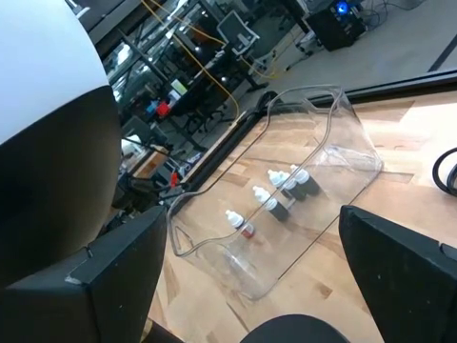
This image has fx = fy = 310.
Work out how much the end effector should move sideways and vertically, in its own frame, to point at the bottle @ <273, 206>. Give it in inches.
Right: 2 inches and down: 5 inches
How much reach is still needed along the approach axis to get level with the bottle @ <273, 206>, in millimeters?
280 millimeters
